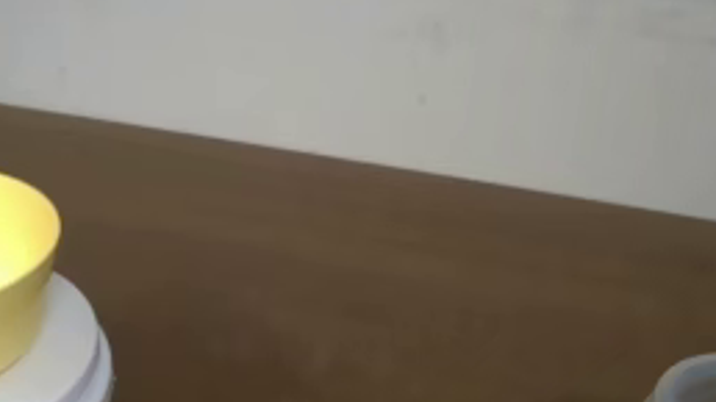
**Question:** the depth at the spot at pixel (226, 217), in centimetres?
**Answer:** 54.5

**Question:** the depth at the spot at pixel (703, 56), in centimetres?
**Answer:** 57.4

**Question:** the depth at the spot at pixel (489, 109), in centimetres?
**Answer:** 61.0

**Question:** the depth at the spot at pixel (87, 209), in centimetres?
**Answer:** 53.7

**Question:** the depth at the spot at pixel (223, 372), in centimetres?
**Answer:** 40.6

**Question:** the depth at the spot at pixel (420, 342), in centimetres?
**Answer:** 44.9

